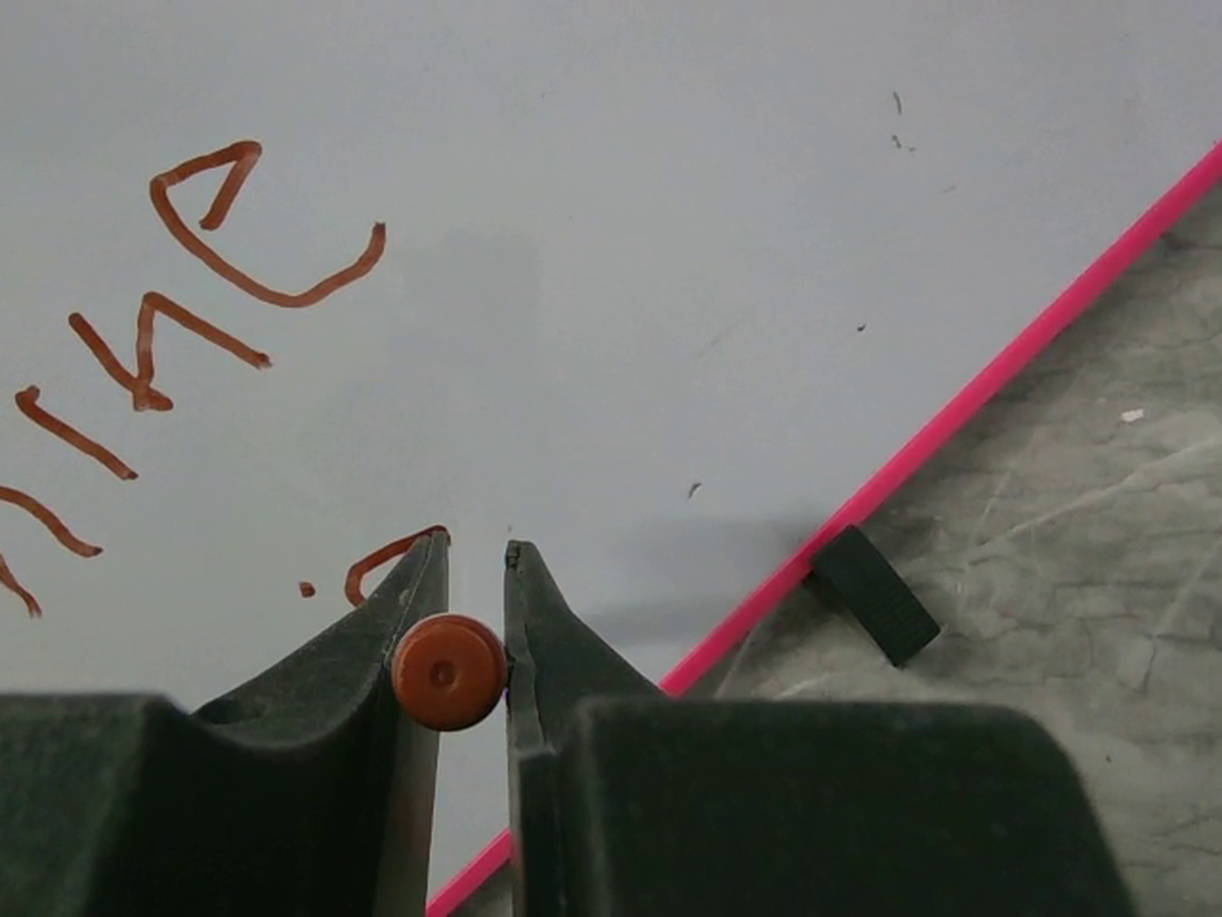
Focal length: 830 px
What's the real length of the small black clip at (873,593), longest dimension in cm? Tell me briefly. Answer: The overall length of the small black clip at (873,593) works out to 3.1 cm.
What would you say the width of the small black clip at (873,593) is in cm? Tell me briefly. Answer: To grasp the small black clip at (873,593), the gripper must open about 1.4 cm.
How far from the camera would you say the small black clip at (873,593) is in cm? Tell me briefly. Answer: The estimated depth of the small black clip at (873,593) from the camera is 19.1 cm.
